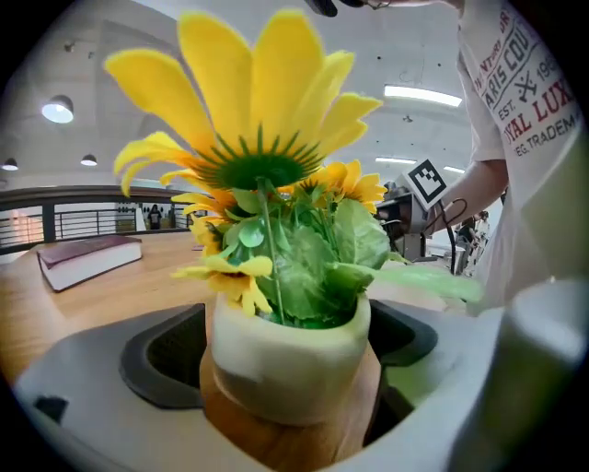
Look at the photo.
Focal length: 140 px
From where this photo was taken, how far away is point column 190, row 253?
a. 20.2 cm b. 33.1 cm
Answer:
b
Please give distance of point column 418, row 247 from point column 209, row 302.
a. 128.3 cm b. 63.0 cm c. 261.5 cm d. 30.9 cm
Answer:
d
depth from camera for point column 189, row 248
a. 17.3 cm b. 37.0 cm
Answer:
b
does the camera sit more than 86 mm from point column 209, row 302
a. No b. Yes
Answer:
b
